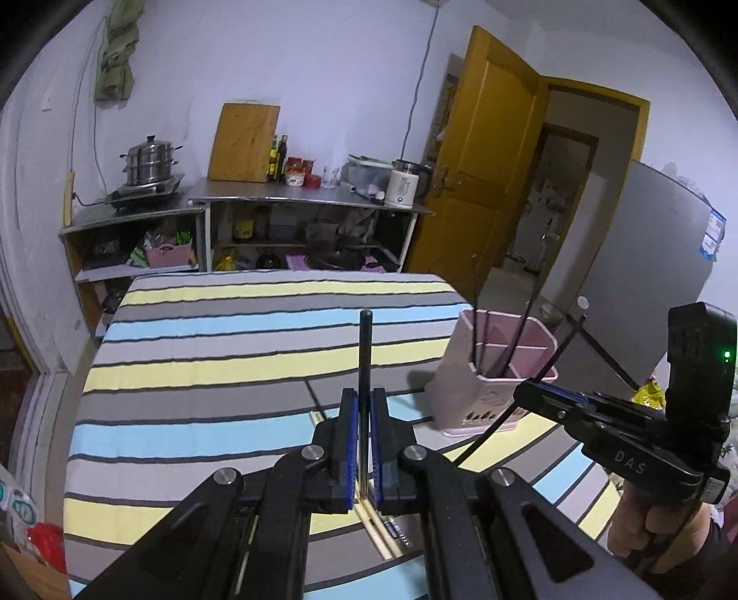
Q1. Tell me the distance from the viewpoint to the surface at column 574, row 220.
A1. I'd say 219.5 centimeters.

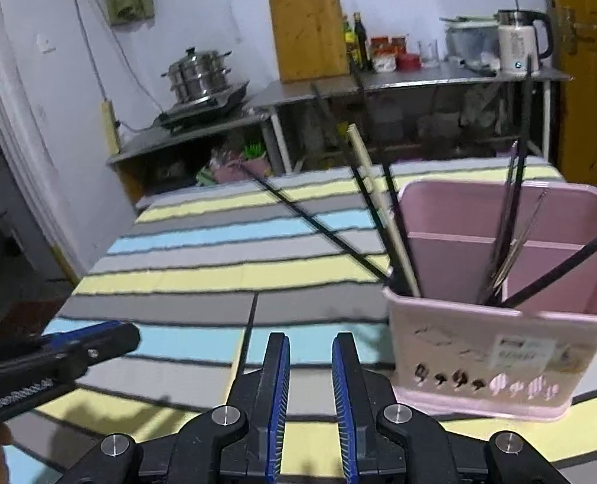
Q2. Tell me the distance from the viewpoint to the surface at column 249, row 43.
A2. I'd say 149.0 centimeters.

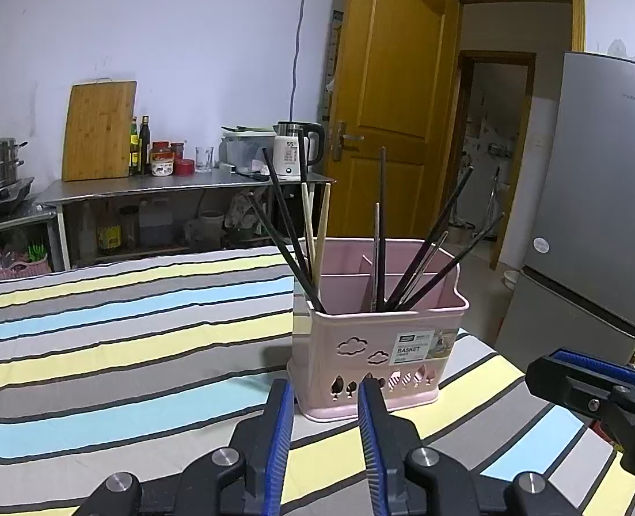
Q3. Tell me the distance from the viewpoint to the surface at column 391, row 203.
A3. I'd say 187.5 centimeters.

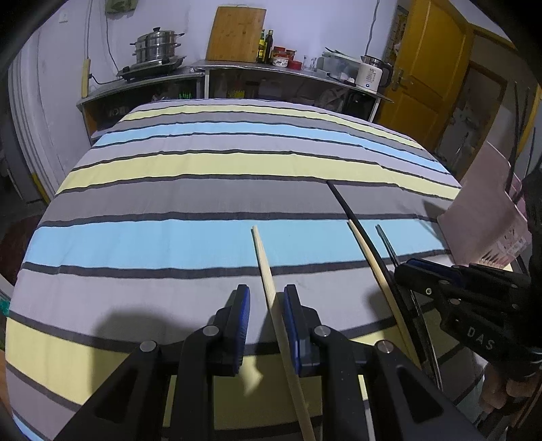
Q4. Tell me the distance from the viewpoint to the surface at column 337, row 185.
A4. I'd say 21.3 centimeters.

